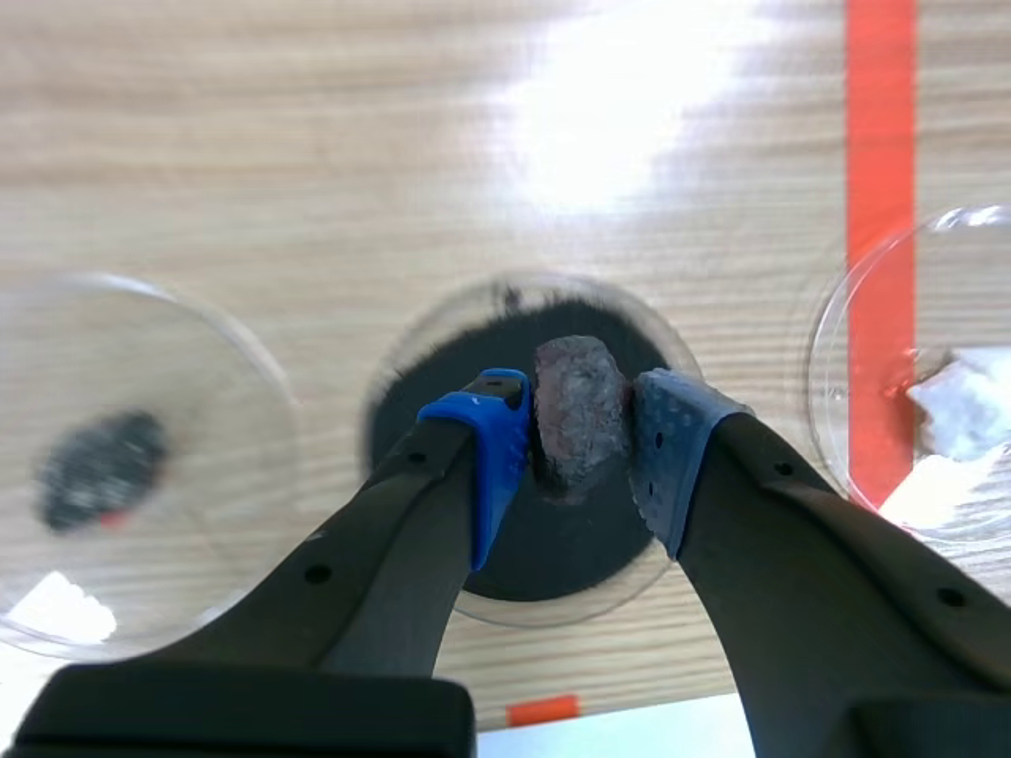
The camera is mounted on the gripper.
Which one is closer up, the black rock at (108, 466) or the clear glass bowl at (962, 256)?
The black rock.
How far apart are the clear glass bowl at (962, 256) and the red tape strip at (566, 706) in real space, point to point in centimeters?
Approximately 18.6 cm.
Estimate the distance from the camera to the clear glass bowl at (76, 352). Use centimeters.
Approximately 16.4 cm.
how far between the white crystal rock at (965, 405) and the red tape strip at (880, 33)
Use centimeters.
Approximately 11.6 cm.
